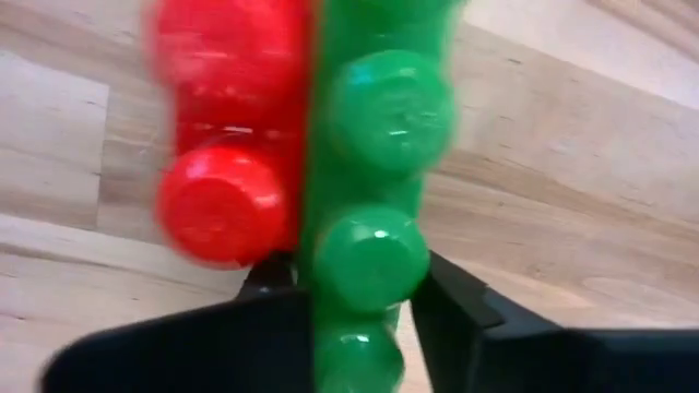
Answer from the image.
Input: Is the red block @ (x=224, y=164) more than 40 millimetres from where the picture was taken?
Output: yes
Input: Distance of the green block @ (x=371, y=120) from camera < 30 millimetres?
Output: no
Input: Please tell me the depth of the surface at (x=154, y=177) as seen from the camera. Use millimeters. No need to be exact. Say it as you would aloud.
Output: ninety-five millimetres
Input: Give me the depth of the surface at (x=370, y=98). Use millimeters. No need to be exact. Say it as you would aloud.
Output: sixty-four millimetres
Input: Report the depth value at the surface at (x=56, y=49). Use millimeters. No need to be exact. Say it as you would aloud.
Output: eighty-three millimetres
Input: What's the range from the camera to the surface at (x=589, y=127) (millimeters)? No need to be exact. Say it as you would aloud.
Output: one hundred twelve millimetres
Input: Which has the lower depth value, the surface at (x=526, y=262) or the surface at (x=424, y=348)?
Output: the surface at (x=424, y=348)
